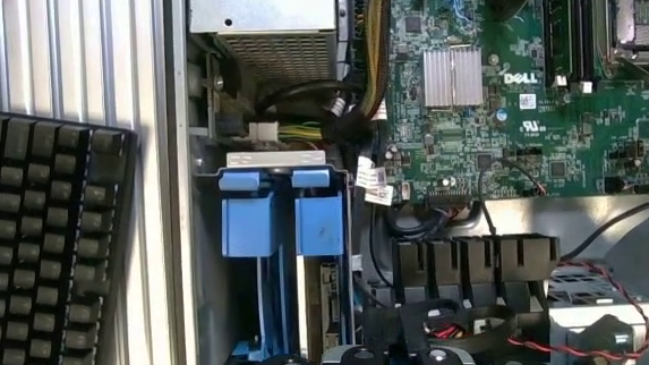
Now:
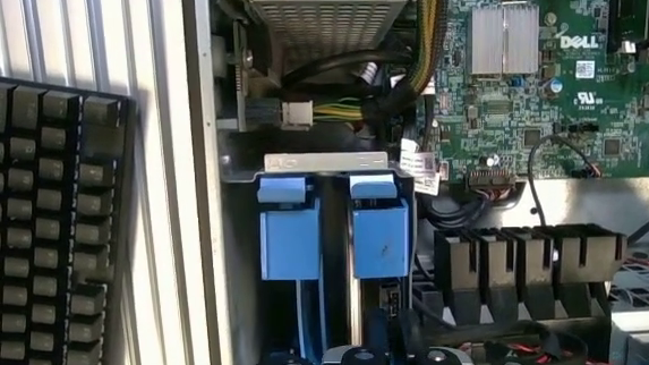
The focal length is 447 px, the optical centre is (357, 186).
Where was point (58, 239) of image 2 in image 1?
[62, 252]
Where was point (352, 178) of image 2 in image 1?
[295, 172]
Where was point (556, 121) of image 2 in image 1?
[505, 147]
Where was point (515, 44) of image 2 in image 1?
[462, 80]
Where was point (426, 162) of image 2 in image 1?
[379, 176]
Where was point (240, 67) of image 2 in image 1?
[211, 88]
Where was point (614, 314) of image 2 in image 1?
[552, 310]
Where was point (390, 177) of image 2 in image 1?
[326, 171]
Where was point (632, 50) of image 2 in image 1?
[563, 83]
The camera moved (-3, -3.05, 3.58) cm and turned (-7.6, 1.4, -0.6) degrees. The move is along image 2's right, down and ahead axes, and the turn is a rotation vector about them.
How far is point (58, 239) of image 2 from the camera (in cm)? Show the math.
In image 1: (62, 252)
Lens distortion: small
With the camera's turn undone = (62, 252) rotated by (7.6, -1.4, 0.6) degrees = (49, 190)
Shift in y = 190 - 239 = -49 px
Pixels from centre = 190 - 186 = 4 px
Depth = (focal length × move down - pixels from centre × move ahead) / shift = (447 × (-3.05) - 4 × 3.58) / (-49) = (-1363.35 - 14.32) / (-49) = -1377.67 / (-49) = 28.1 cm
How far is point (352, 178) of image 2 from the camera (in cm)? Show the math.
In image 1: (295, 172)
Lens distortion: small
With the camera's turn undone = (295, 172) rotated by (7.6, -1.4, 0.6) degrees = (283, 111)
Shift in x = 283 - 352 = -69 px
Pixels from centre = 283 - 357 = -74 px
Depth = (focal length × move right - pixels from centre × move ahead) / shift = (447 × (-3) - (-74) × 3.58) / (-69) = (-1341 - (-264.92)) / (-69) = -1076.08 / (-69) = 15.6 cm
